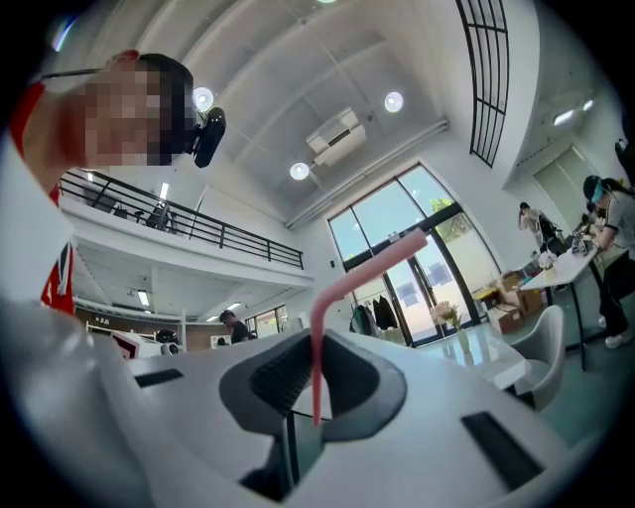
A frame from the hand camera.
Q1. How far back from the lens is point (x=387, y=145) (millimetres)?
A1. 3831

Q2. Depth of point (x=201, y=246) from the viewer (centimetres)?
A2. 233.4

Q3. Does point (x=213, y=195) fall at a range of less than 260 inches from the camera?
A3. yes

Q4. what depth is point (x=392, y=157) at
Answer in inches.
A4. 143.1

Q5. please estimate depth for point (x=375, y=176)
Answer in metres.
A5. 4.020

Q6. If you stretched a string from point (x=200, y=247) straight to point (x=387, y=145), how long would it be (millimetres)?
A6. 5617

